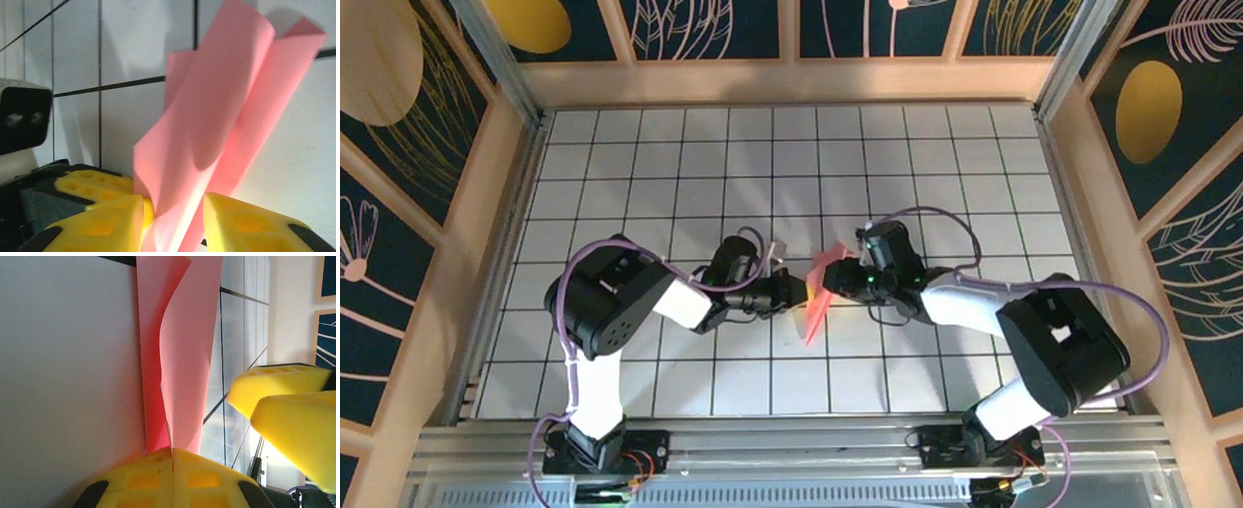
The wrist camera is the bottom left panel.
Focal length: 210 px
Query: How far off is the pink paper near x=183, y=361 from whoever took this picture in cm? Round it. Spell it out.
Result: twelve centimetres
Query: is the camera less than 5 centimetres away from the spot at pixel x=84, y=487
(yes/no)
Result: no
Query: So how far away from us is the spot at pixel x=73, y=474 in this picture in cm? Round it. Spell it out.
Result: six centimetres
Query: Pick the nearer of the spot at pixel x=298, y=401 and the spot at pixel x=250, y=497.
Result: the spot at pixel x=250, y=497
Query: How far back from the lens is the spot at pixel x=285, y=404 in cm? Round it. Spell it out.
Result: eight centimetres
Query: Depth reading at the spot at pixel x=282, y=428 in cm? Round it. Spell it out.
Result: eight centimetres
Query: What's the range from the camera to the spot at pixel x=137, y=363 in cm? Round it. Spell it out.
Result: nine centimetres
Query: distance from the pink paper near x=183, y=361 to the spot at pixel x=84, y=487 in cm? Round it. Spell it out.
Result: eight centimetres
